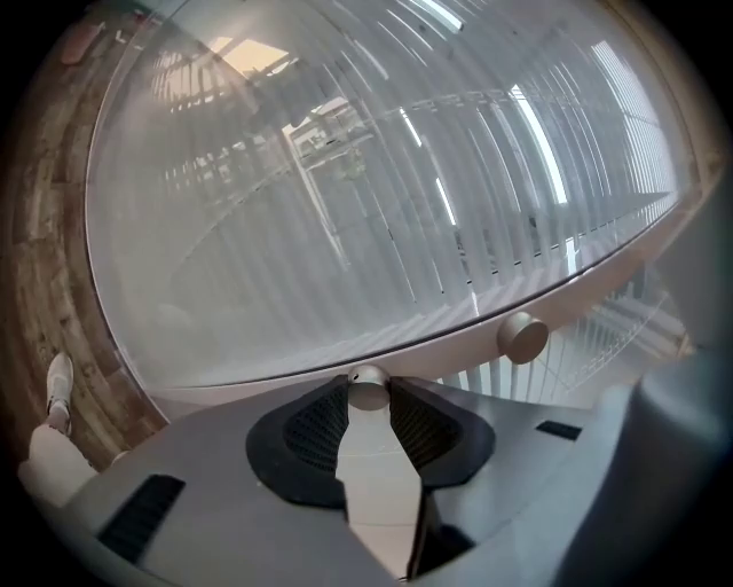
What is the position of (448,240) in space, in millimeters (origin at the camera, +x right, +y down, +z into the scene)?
(57, -37, 111)

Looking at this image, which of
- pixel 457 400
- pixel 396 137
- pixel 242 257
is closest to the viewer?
pixel 457 400

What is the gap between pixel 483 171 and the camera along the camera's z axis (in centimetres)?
9.3

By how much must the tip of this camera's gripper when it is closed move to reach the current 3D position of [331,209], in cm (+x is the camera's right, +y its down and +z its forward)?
(-3.3, -11.2, 0.2)

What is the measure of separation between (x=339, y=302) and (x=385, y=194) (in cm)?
8.4

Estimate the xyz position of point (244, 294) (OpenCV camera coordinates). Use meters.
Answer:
(-0.110, 0.001, 0.137)

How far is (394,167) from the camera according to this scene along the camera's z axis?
0.330 feet

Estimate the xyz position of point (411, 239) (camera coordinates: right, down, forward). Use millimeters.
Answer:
(31, -37, 114)

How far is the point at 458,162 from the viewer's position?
101 mm

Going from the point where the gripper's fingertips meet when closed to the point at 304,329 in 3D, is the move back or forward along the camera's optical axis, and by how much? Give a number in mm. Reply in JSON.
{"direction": "forward", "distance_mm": 30}

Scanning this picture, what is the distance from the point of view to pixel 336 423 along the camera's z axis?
8.7 cm

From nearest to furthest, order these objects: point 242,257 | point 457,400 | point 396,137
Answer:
point 457,400
point 396,137
point 242,257

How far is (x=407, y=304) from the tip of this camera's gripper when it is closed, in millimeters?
52

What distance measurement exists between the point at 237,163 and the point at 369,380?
19.4 centimetres

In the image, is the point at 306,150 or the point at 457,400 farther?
the point at 306,150

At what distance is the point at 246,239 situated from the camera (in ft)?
0.405

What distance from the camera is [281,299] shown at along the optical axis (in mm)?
135

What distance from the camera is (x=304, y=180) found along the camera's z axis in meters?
0.107

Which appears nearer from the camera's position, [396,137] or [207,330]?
[396,137]

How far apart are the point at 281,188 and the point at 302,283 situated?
0.246ft

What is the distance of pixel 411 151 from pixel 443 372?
157 millimetres

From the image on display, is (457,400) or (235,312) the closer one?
(457,400)

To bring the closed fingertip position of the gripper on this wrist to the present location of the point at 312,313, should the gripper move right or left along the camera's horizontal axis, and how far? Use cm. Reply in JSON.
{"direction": "left", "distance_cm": 5.2}

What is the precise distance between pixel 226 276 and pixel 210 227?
0.166ft

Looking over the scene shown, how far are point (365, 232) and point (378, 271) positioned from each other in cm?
2.9

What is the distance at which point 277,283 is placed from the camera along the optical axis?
0.131 m

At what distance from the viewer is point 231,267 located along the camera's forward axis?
12.8cm
